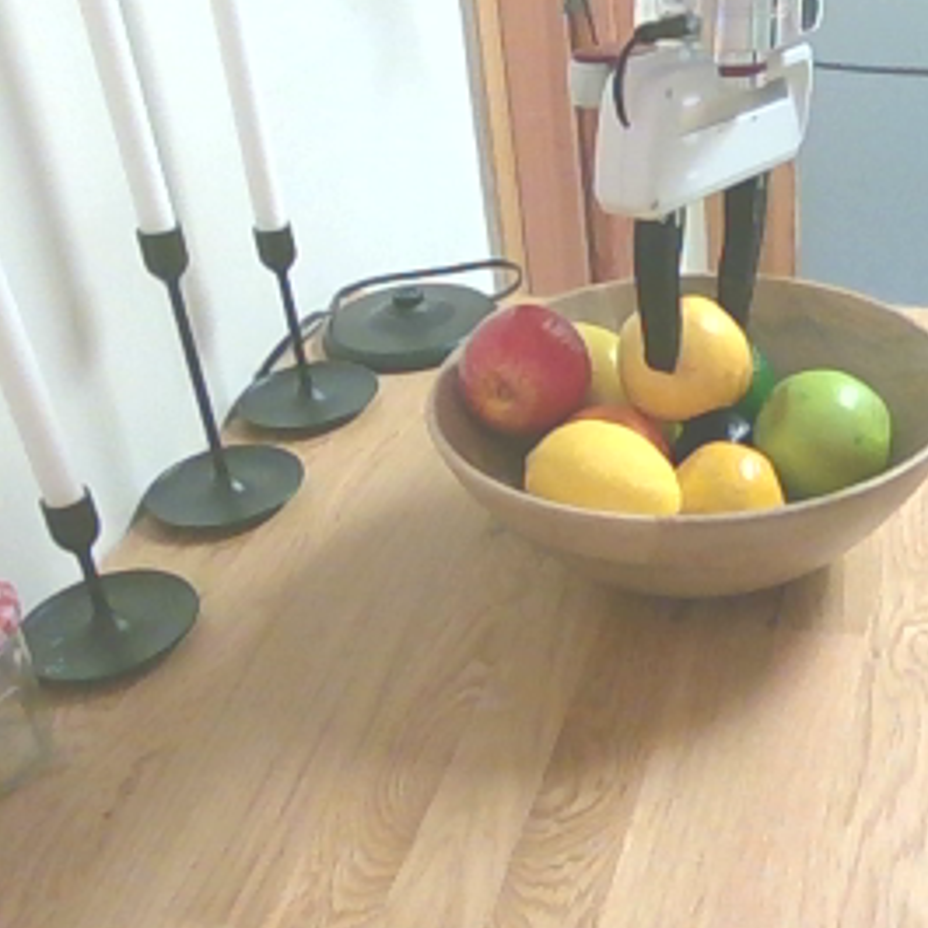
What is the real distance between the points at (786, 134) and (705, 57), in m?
0.12
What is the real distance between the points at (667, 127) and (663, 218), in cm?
5.6
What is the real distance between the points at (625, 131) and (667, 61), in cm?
4.4
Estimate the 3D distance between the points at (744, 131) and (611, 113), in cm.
11.0
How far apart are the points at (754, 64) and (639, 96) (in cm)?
9.8
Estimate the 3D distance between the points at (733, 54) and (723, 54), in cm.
0.6
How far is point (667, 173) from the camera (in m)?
0.71
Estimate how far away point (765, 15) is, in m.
0.72
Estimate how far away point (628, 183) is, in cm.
70.2
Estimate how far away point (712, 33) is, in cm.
71.8
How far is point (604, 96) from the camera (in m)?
0.70
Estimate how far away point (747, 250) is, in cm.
84.0
